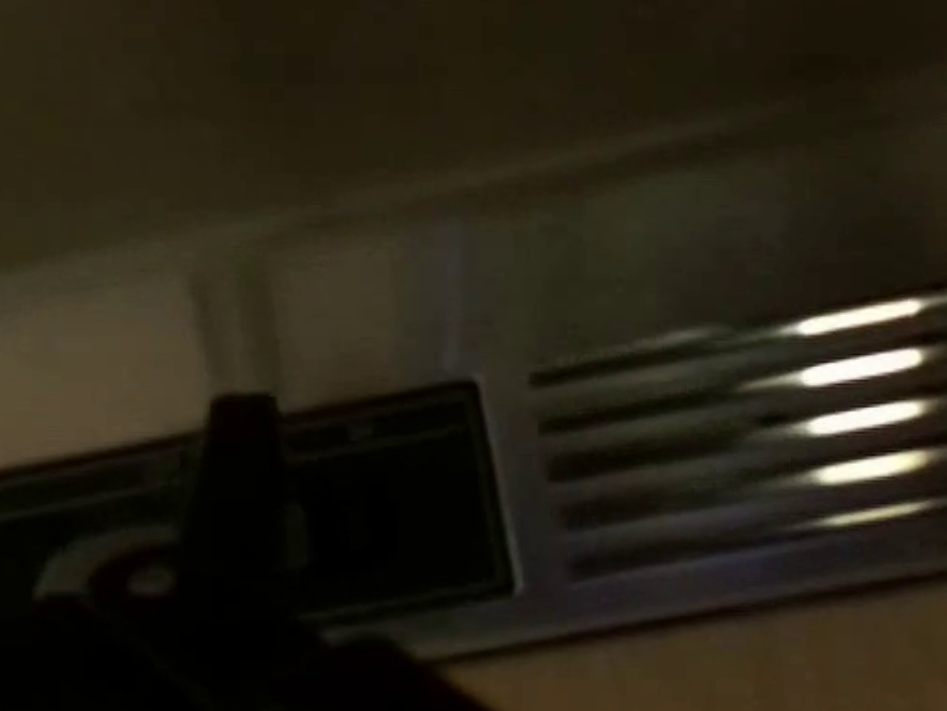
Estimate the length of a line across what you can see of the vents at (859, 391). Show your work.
Physical size: about 3.0 cm
Endpoints: (843, 306), (886, 535)
Size in pixels = sqrt((886 - 843)^2 + (535 - 306)^2) = 233 px
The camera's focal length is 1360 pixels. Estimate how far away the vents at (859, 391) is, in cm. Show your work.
Depth = focal length * physical size / size in pixels = 1360 * 3.0 / 233 = 17.5 cm
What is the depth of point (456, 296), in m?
0.187
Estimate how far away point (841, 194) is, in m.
0.181
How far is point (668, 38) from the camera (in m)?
0.169
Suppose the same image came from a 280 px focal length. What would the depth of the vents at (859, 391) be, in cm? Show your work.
Depth = focal length * physical size / size in pixels = 280 * 3.0 / 233 = 3.6 cm
